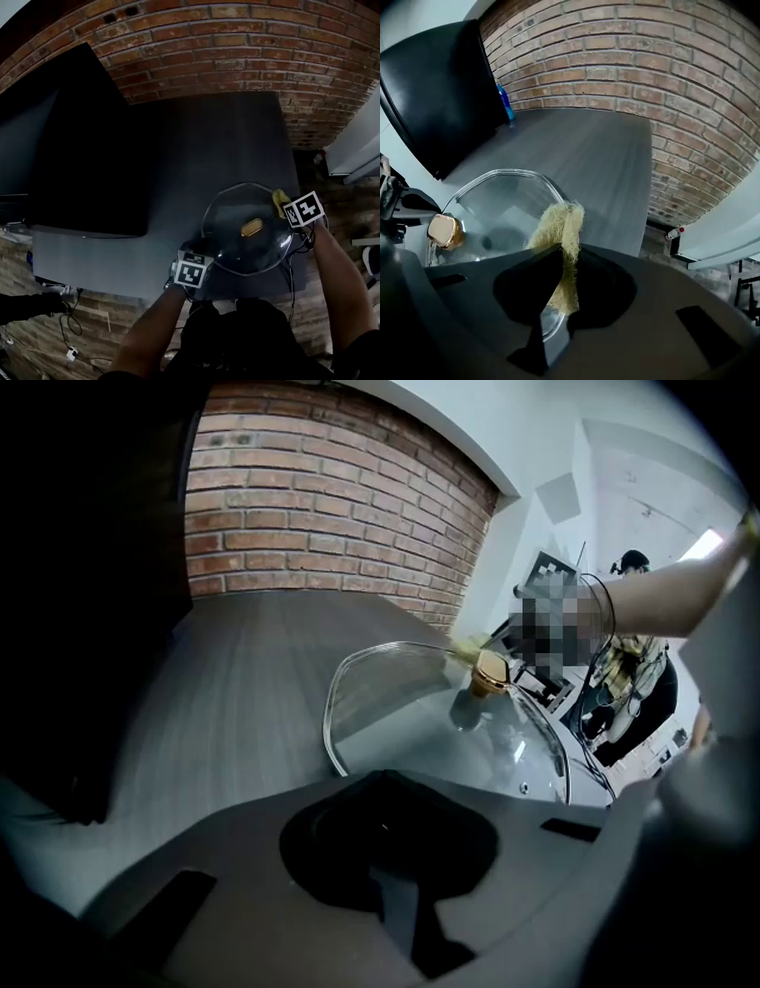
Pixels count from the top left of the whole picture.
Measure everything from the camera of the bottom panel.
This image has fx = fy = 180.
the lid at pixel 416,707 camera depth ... 192 mm
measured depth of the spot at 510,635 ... 217 mm
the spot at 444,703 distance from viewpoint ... 206 mm
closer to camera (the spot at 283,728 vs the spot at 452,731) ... the spot at 283,728
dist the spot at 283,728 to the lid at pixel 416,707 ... 133 mm
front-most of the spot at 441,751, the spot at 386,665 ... the spot at 441,751
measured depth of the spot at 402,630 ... 374 mm
